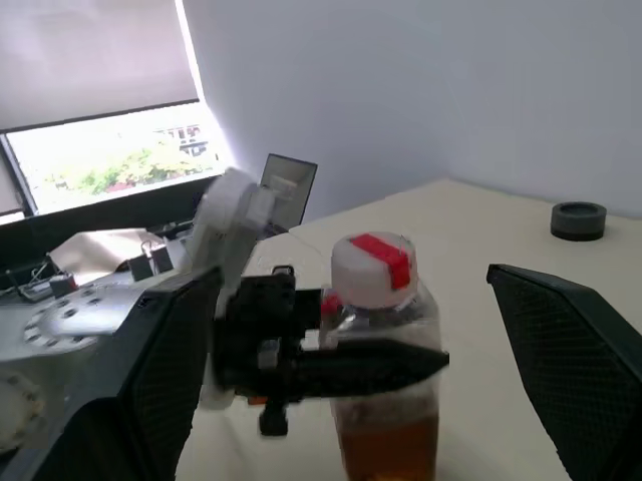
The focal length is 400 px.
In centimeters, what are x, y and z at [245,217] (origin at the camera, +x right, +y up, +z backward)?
(-2.7, 0.9, -15.1)

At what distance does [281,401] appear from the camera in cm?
17.1

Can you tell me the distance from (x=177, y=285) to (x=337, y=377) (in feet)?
0.352

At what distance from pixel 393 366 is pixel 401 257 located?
47 mm

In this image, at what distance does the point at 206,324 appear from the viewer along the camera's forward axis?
0.295 ft

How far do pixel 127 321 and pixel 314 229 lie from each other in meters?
0.647

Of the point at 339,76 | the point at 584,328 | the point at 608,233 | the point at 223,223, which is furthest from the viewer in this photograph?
the point at 339,76

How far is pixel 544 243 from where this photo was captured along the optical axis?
53.3 centimetres

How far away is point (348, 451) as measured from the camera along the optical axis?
8.20 inches

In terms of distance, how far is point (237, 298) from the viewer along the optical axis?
0.187m

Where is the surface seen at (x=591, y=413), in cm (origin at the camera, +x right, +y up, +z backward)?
(4.6, -2.9, -6.7)

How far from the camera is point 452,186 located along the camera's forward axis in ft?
2.631

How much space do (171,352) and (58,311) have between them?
0.163 m

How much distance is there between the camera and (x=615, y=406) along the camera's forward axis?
61mm

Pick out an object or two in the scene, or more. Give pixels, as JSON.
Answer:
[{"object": "drink", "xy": [390, 447]}]

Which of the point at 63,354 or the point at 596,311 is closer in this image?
the point at 596,311

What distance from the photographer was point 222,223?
0.149 metres
